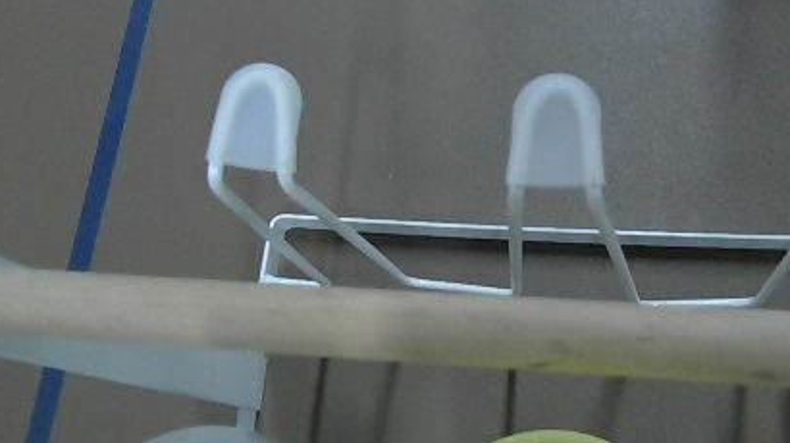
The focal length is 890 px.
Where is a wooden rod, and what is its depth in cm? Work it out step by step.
Pixel: (530, 334)
Opposite edges: (534, 370), (538, 299)
Span in pixels = √((538 − 534)² + (370 − 299)²) = 71 px
Real span ≈ 1.3 cm
Depth = focal length × real span / span in pixels = 890 × 1.3 / 71 = 16.3 cm
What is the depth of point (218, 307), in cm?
17.0
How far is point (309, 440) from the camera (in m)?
0.333
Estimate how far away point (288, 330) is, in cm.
16.7
